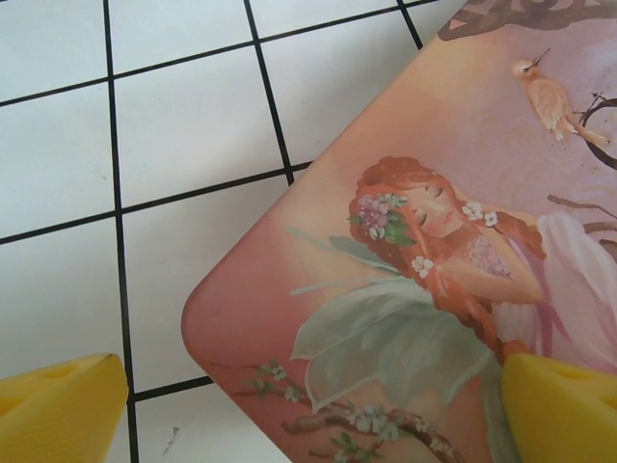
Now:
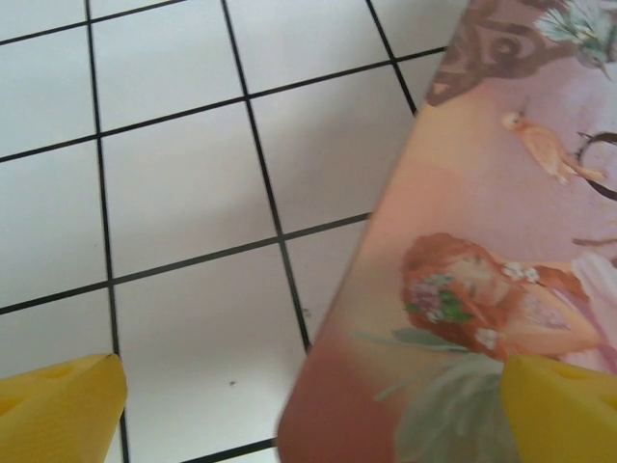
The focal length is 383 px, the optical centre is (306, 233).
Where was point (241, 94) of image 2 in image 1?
[251, 37]
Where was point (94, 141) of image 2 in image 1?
[106, 83]
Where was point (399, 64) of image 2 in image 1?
[409, 9]
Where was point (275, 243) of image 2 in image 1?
[282, 174]
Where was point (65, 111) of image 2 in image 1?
[78, 56]
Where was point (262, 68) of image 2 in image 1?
[272, 14]
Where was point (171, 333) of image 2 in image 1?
[176, 259]
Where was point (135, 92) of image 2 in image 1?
[147, 37]
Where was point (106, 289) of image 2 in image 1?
[114, 218]
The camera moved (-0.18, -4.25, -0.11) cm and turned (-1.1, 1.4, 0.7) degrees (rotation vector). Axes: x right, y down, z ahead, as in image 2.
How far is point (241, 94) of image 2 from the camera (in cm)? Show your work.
In image 1: (251, 37)
Lens distortion: small
With the camera's turn undone = (251, 37) rotated by (1.1, -1.4, -0.7) degrees = (238, 28)
Parallax in y = 28 − 94 = -66 px
Pixels from centre = 28 − 233 = -205 px
Depth = (focal length × move down − pixels from centre × move ahead) ÷ parallax = (383 × (-4.25) − (-205) × (-0.11)) ÷ (-66) = (-1627.75 − 22.55) ÷ (-66) = -1650.3 ÷ (-66) = 25.0 cm
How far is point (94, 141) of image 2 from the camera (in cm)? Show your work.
In image 1: (106, 83)
Lens distortion: small
With the camera's turn undone = (106, 83) rotated by (1.1, -1.4, -0.7) degrees = (90, 75)
Parallax in y = 75 − 141 = -66 px
Pixels from centre = 75 − 233 = -158 px
Depth = (focal length × move down − pixels from centre × move ahead) ÷ parallax = (383 × (-4.25) − (-158) × (-0.11)) ÷ (-66) = (-1627.75 − 17.38) ÷ (-66) = -1645.13 ÷ (-66) = 24.9 cm
